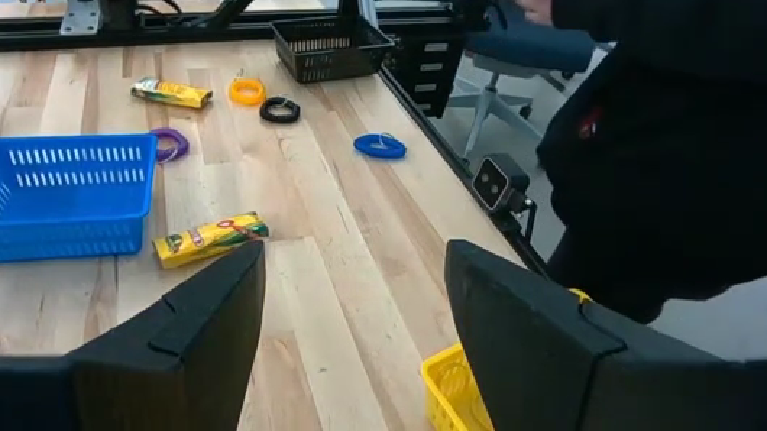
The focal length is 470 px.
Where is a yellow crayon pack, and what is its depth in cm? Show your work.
Pixel: (185, 248)
Edge pixels: (158, 255), (265, 224)
Size in the image = √((265 − 158)² + (255 − 224)²) = 111 px
True size ≈ 9.4 cm
Depth = focal length × true size ÷ size in the image = 470 × 9.4 ÷ 111 = 39.8 cm
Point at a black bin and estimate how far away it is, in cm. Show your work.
Pixel: (310, 52)
Edge pixels: (279, 53), (393, 43)
Size in the image = √((393 − 279)² + (53 − 43)²) = 114 px
True size ≈ 16.5 cm
Depth = focal length × true size ÷ size in the image = 470 × 16.5 ÷ 114 = 68.0 cm
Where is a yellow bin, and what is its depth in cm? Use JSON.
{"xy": [449, 366], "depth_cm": 30.0}
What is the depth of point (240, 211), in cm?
46.1
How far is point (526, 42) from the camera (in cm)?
164.3
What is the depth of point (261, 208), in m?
0.47
